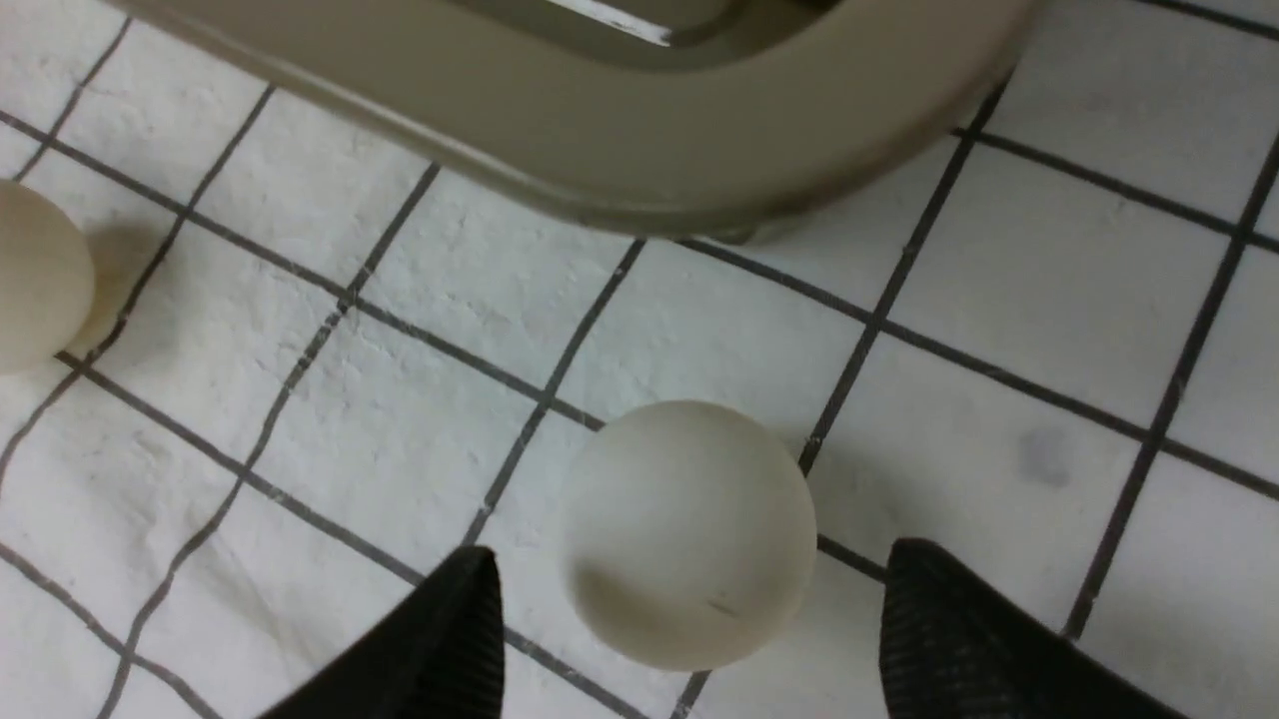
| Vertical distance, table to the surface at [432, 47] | 9 centimeters |
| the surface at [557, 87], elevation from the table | 9 centimeters |
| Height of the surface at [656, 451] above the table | 3 centimeters |
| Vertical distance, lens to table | 16 centimeters |
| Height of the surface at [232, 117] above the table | 0 centimeters |
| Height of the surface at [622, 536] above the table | 3 centimeters |
